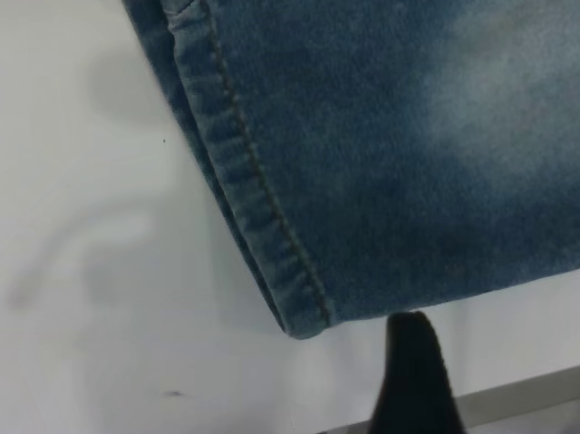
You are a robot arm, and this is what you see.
Roughly how far is the point at (508, 113) from the leg hem at (245, 154) in the actual scene? No need to be exact.
Answer:
~4 inches
What is the depth value of the leg hem at (245, 154)? No need to be exact.
Answer:
Approximately 10 inches.
Report the depth value at the point at (70, 370). No need to be exact.
Answer:
Estimated at 11 inches.
What distance is the point at (62, 233) from the camera at? No need to be exact.
Answer:
The depth is 11 inches.
depth of the point at (185, 352)
No need to be exact.
Answer:
About 11 inches.
For this image, determine the depth of the point at (112, 350). No need to be exact.
Answer:
Approximately 11 inches.
